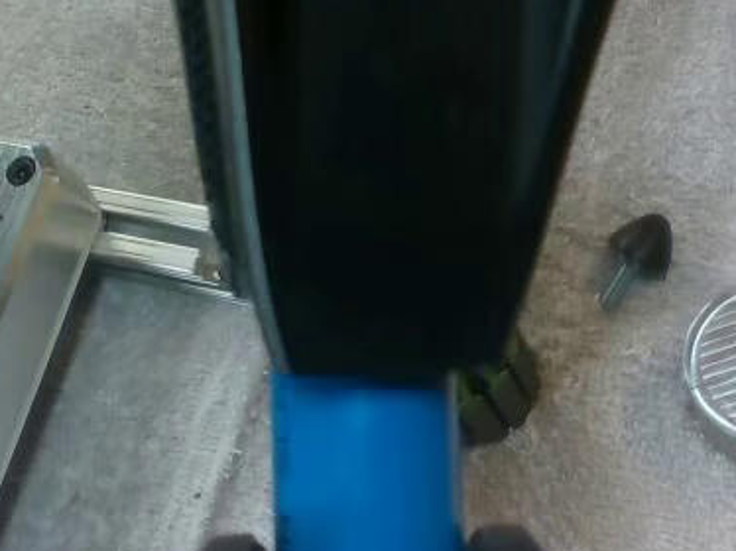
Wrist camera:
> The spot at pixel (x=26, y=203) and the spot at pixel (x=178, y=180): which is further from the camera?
The spot at pixel (x=178, y=180) is further away.
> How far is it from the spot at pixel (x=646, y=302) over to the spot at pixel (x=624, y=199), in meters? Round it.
That's roughly 0.03 metres.
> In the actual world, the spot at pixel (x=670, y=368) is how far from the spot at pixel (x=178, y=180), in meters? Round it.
Roughly 0.18 metres.
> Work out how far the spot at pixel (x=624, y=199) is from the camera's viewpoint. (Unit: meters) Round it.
Depth: 0.37 metres.
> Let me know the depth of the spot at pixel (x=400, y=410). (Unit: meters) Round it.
Its depth is about 0.09 metres.
